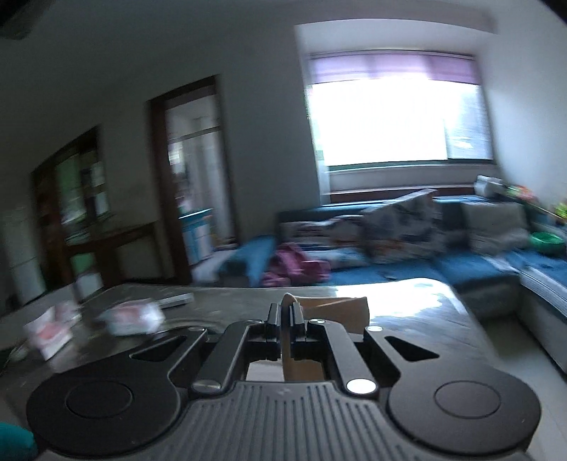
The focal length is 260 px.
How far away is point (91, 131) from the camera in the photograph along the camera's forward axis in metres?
2.362

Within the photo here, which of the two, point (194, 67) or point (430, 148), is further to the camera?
point (430, 148)

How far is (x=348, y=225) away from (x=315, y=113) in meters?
1.010

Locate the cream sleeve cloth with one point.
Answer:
(337, 312)

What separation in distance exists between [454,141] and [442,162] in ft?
1.019

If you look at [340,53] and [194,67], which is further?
[340,53]

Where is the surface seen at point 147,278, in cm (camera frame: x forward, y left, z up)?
(262.9, 150.3, -34.9)

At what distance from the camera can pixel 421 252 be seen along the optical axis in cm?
169.4

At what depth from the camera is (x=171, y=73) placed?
79.05 inches

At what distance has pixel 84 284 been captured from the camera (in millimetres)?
3031

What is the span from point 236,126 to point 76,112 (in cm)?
244.6

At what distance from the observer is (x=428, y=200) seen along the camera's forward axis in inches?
67.81

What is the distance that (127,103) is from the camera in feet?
7.153

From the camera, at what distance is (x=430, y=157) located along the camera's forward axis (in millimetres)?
2424

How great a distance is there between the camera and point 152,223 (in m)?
2.470

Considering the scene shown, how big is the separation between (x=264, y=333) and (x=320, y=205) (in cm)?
208.3

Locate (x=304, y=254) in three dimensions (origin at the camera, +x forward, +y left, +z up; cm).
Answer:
(175.4, -14.0, -4.9)

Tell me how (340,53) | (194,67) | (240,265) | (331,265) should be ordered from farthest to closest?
1. (340,53)
2. (194,67)
3. (331,265)
4. (240,265)
